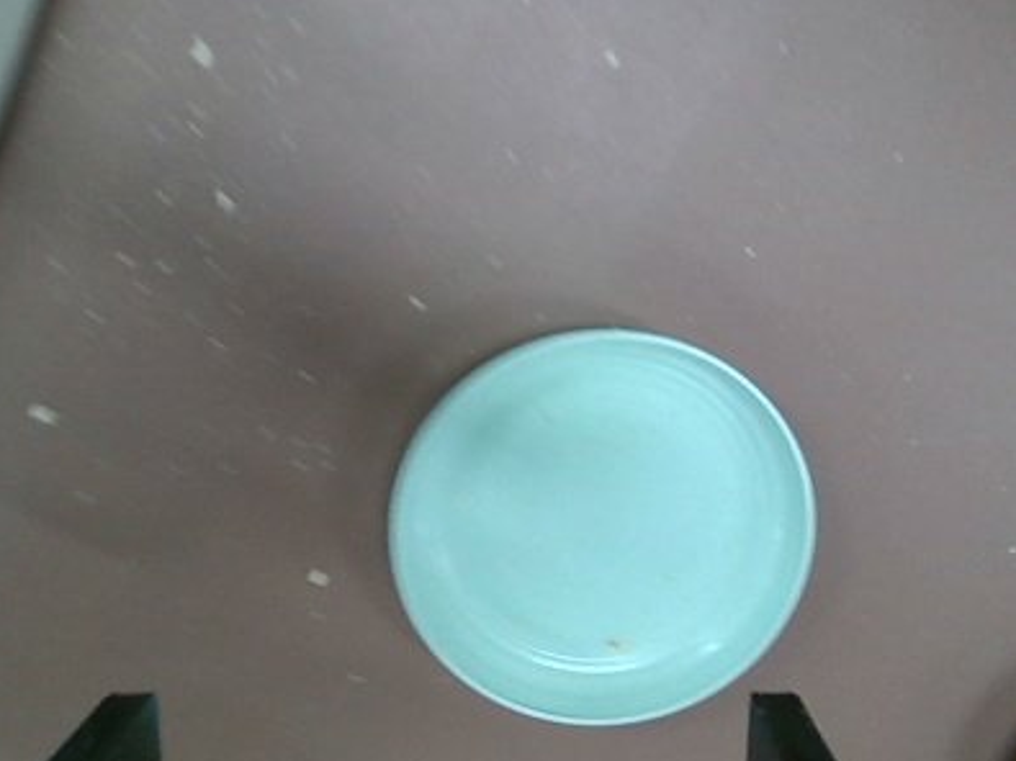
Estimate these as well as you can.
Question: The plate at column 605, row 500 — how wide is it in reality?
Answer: 202 millimeters

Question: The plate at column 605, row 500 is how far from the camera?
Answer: 485 millimeters

